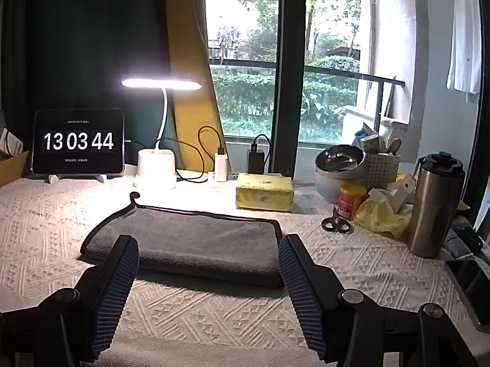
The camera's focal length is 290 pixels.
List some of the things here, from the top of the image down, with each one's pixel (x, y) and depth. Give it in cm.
black tablet clock: [75, 142], 69.9 cm
metal bowl: [338, 159], 64.5 cm
white desk lamp: [156, 169], 70.8 cm
white plastic basket: [381, 170], 60.0 cm
stainless steel tumbler: [440, 177], 34.3 cm
yellow tissue pack: [255, 191], 58.2 cm
yellow plastic bag: [375, 214], 48.1 cm
black scissors: [335, 223], 52.1 cm
gray folded towel: [216, 247], 43.4 cm

